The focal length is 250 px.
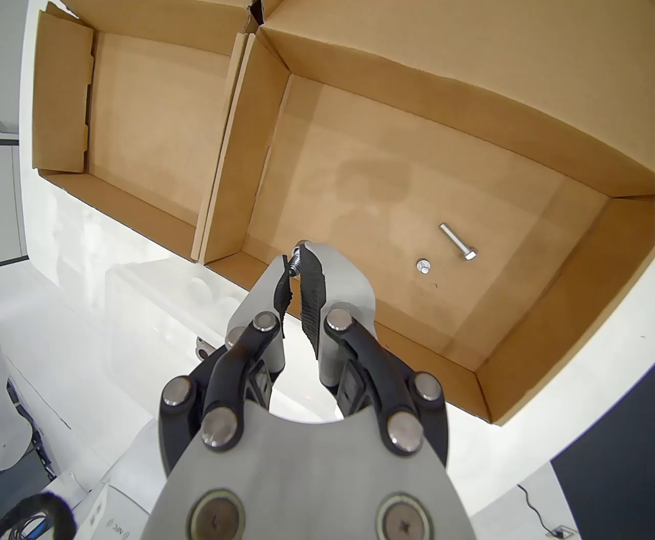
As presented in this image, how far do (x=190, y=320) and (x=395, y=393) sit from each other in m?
0.23

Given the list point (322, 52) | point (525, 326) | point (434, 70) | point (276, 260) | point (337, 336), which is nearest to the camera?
point (337, 336)

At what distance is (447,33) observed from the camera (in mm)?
146

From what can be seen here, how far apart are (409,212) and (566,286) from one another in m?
0.14

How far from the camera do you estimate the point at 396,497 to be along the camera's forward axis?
0.05 metres

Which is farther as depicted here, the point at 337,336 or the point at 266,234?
the point at 266,234

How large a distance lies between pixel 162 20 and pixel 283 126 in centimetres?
16.1

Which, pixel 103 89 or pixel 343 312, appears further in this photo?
pixel 103 89

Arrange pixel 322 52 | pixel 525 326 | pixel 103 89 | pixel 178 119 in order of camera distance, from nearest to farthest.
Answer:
pixel 322 52, pixel 525 326, pixel 178 119, pixel 103 89

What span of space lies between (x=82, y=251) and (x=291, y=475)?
1.949 ft

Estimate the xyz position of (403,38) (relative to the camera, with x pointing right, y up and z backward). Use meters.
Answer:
(0.060, 0.146, -0.150)

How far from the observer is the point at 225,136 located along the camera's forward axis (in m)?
0.21

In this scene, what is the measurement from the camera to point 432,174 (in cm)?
21.8

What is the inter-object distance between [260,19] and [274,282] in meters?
0.22

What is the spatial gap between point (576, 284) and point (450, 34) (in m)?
0.21

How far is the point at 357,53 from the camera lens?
0.16 m

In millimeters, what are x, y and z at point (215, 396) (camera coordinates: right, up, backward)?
(-26, -35, -64)

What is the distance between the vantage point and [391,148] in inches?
8.84

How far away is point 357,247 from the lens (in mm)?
261

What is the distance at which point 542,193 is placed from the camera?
0.627ft

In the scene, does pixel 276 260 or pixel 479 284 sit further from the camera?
pixel 479 284

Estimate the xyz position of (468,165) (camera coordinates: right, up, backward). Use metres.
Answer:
(0.136, 0.084, -0.206)

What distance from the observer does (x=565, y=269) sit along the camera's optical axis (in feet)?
0.64
